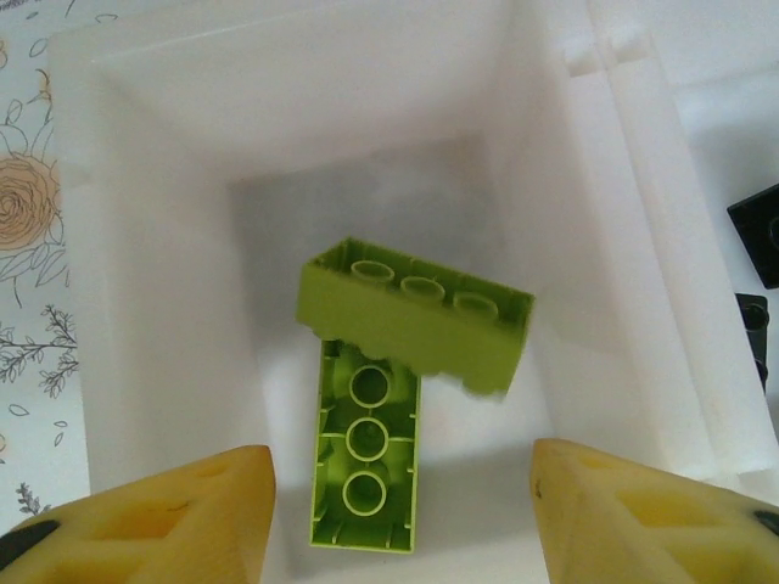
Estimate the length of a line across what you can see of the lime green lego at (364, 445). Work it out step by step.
Physical span: about 3.0 cm
Opposite edges: (318, 443), (416, 449)
Apparent span = sqrt((416 - 318)^2 + (449 - 443)^2) = 98 px
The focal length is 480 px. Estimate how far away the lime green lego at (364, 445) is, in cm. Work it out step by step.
Distance = focal length * physical span / apparent span = 480 * 3.0 / 98 = 14.7 cm
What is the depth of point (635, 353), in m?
0.091
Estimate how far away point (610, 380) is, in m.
0.103
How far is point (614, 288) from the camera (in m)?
0.094
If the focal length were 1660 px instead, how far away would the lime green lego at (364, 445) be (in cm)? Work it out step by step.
Distance = focal length * physical span / apparent span = 1660 * 3.0 / 98 = 50.8 cm
